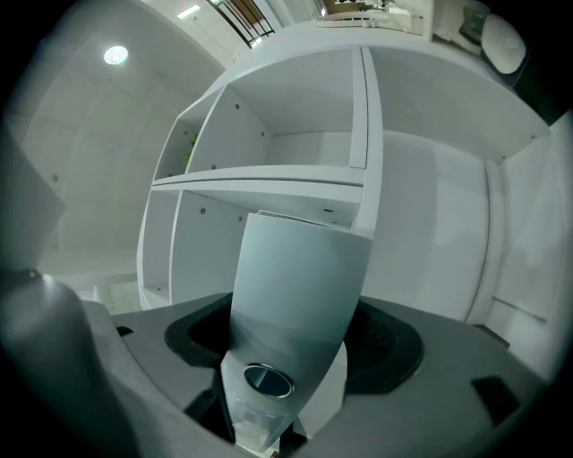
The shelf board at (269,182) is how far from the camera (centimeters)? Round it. 14 cm
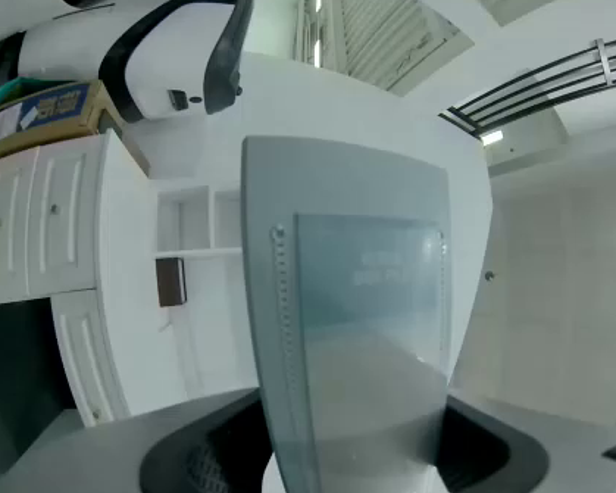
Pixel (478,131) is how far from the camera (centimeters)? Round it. 196 cm
